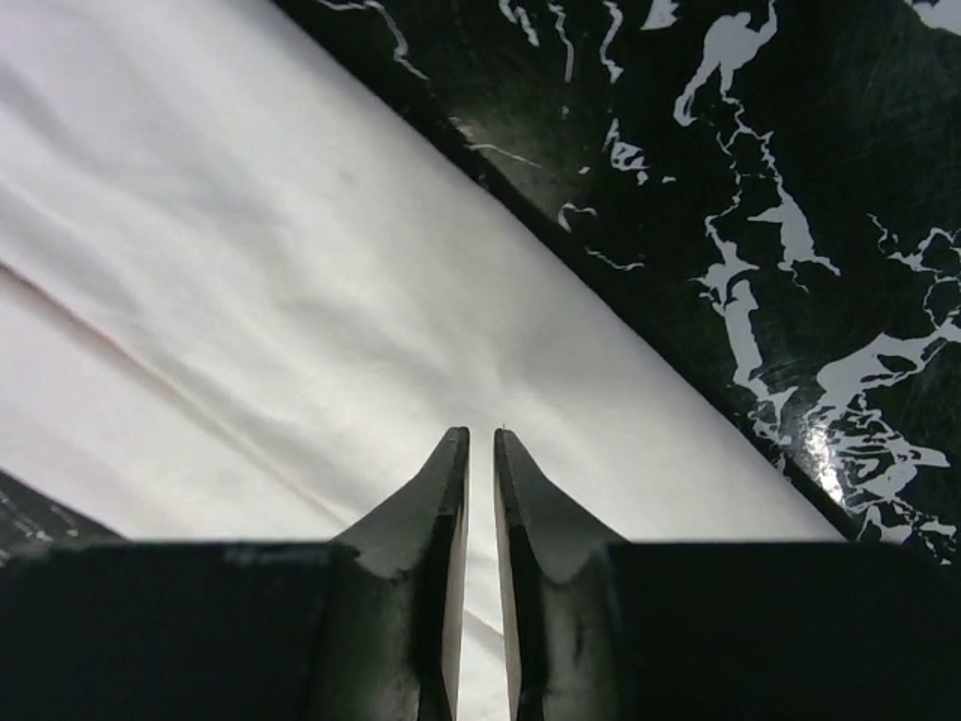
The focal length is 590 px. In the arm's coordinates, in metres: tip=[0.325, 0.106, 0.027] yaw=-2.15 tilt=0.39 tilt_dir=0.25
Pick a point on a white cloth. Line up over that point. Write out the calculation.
White cloth: pixel (295, 296)
Going straight down, the gripper lands at: (482, 437)
Error right in the picture ≈ -0.045 m
Error up in the picture ≈ 0.035 m
Picture right, in the arm's axes = (cos(yaw), sin(yaw)) = (cos(-2.15), sin(-2.15)) = (-0.547, -0.837)
Picture up, in the arm's axes = (-sin(yaw), cos(yaw)) = (0.837, -0.547)
Move = error right × picture right + error up × picture up = -0.045 × (-0.547, -0.837) + 0.035 × (0.837, -0.547) = (0.054, 0.019) m
Target = tip + move = (0.325, 0.106) + (0.054, 0.019) = (0.379, 0.125) m
Distance to move = √(0.054² + 0.019²) = 0.057 m
Lined up already (within 0.02 m)? 0.057 ≥ 0.02, so no
